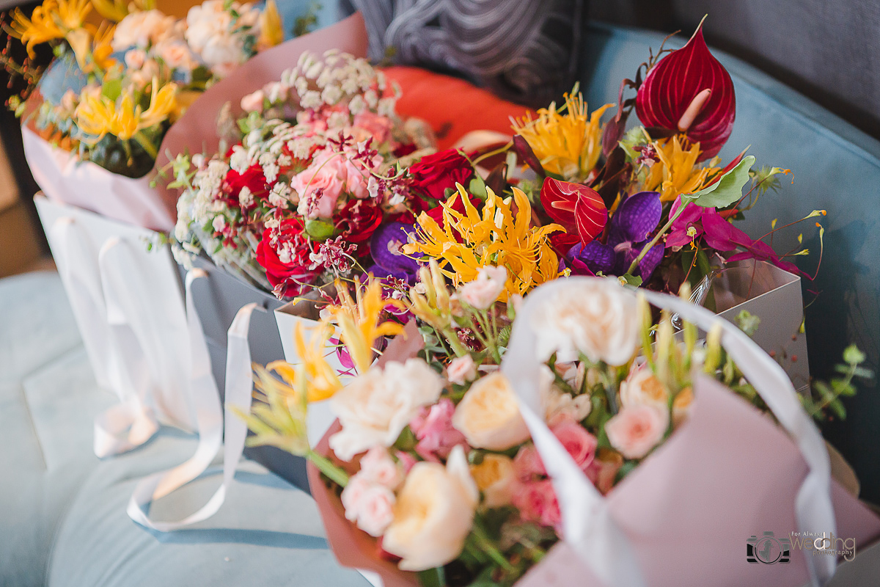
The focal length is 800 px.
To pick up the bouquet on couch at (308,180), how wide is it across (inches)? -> 10.9 inches
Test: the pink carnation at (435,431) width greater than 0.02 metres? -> yes
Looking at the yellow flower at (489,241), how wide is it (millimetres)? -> 114 millimetres
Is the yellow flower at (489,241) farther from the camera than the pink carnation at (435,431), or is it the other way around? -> the yellow flower
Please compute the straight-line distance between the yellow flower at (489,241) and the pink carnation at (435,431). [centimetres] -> 17.9 centimetres
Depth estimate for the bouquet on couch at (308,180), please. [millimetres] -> 780 millimetres
